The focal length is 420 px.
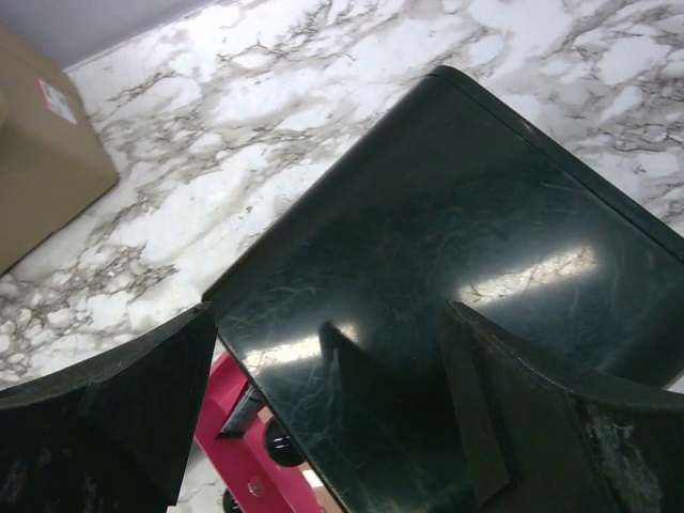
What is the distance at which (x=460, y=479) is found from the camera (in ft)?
0.583

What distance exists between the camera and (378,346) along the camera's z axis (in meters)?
0.197

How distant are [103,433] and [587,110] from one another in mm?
430

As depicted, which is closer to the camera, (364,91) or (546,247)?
(546,247)

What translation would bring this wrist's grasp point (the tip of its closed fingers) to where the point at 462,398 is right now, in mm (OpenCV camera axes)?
(41, 22, -25)

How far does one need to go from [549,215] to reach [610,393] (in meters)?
0.134

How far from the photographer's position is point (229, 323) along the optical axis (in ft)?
0.728

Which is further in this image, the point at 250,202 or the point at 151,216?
the point at 151,216

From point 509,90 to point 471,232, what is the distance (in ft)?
0.885

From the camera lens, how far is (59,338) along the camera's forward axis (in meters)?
0.484

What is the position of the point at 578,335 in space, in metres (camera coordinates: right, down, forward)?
(0.098, 0.032, 0.174)

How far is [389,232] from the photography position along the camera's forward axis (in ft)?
0.677

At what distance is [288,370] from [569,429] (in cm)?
15.8

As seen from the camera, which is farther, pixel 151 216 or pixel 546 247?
pixel 151 216

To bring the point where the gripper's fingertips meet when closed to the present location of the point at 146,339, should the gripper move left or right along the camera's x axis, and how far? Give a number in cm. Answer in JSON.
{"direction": "left", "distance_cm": 4.6}

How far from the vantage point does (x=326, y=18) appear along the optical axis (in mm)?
472

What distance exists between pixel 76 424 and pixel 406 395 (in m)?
0.143

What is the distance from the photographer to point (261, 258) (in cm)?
22.9

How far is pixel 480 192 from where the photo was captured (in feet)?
0.647

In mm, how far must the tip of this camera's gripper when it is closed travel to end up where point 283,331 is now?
70

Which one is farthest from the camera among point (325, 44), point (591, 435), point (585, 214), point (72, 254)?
point (72, 254)

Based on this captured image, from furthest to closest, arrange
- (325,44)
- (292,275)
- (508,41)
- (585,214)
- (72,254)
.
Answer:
(72,254) > (325,44) > (508,41) > (292,275) > (585,214)

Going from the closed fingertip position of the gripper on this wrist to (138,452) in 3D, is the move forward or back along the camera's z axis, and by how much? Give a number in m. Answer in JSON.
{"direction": "back", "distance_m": 0.056}

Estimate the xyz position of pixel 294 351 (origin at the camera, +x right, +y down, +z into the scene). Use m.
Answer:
(-0.025, 0.046, 0.209)

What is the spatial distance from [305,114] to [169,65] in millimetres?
210

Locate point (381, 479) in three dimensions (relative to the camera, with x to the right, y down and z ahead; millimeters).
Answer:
(16, 99, 187)

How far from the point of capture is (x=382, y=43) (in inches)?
17.54
